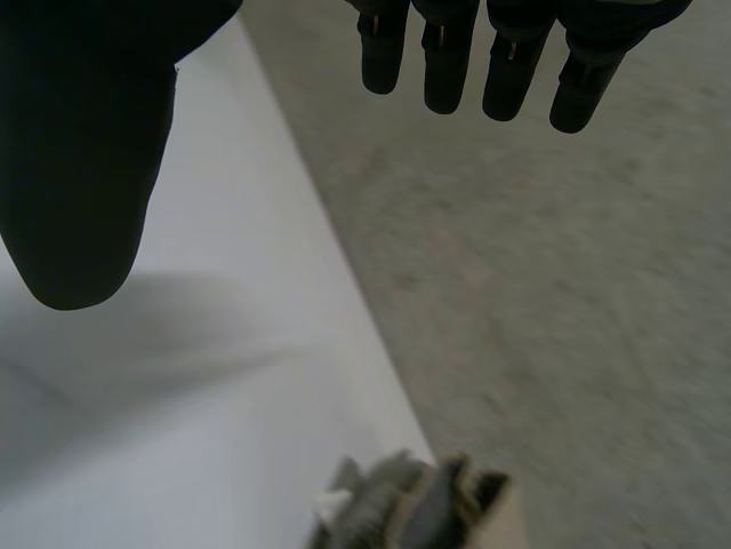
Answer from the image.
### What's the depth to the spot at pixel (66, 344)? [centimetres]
The camera is 20.9 cm from the spot at pixel (66, 344).

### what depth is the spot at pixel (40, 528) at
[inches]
Estimated at 6.6 in.

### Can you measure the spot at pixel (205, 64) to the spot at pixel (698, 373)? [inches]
Best guess: 27.4 in.

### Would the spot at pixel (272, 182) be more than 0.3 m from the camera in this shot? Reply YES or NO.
YES

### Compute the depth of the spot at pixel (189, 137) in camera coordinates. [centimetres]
That's 40.1 cm.

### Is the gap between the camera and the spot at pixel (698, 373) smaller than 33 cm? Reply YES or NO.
NO

